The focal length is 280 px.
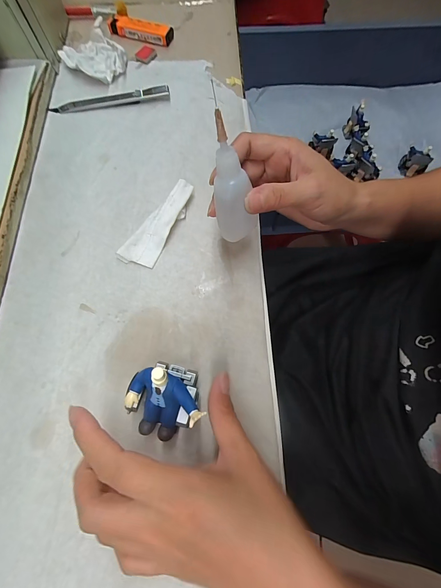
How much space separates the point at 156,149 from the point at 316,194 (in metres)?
0.18

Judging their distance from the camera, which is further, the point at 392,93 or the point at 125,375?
the point at 392,93

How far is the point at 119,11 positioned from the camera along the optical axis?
1.184 feet

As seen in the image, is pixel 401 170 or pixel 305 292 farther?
pixel 401 170

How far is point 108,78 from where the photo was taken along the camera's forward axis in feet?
1.06

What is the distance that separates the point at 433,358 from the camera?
23.1 cm

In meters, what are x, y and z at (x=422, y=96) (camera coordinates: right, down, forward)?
(0.480, -0.468, 0.664)

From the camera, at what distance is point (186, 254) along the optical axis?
10.05 inches

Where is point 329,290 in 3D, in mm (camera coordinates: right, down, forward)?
(133, -4, 339)

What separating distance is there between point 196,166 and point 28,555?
33.6 cm

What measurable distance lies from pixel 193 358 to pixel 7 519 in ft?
0.53

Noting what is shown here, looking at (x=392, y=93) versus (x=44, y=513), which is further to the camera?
(x=392, y=93)

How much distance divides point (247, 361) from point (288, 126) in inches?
26.81

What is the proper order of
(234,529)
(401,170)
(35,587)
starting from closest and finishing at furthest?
(234,529) < (35,587) < (401,170)

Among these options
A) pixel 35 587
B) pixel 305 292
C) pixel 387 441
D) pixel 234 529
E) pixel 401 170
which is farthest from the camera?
pixel 401 170

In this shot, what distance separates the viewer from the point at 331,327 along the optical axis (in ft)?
1.06

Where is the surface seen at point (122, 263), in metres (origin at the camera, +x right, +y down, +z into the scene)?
(-0.089, -0.027, 0.251)

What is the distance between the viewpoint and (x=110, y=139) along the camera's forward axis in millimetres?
300

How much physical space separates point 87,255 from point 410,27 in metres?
0.80

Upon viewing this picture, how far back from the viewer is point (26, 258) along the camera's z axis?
25.3 cm

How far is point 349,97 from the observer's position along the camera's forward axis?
2.185ft

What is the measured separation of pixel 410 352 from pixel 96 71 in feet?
1.45

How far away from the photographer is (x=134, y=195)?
0.28m
